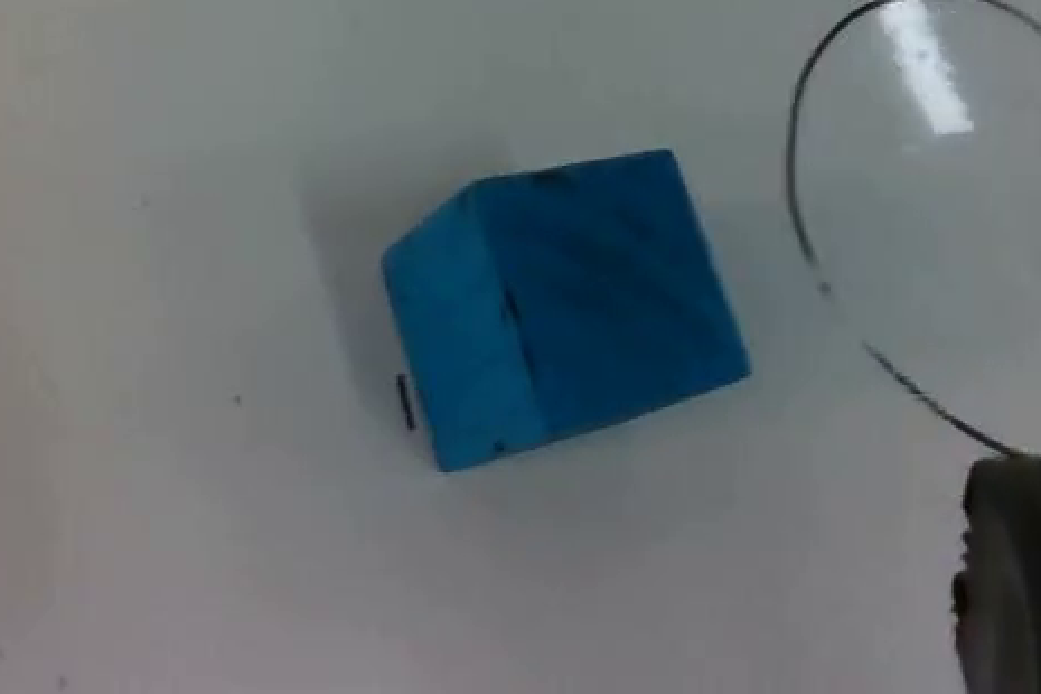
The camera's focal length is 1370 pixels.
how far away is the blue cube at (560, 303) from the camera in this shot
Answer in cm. Maybe 25.9 cm.
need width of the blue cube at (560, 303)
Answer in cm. Close to 6.8 cm.
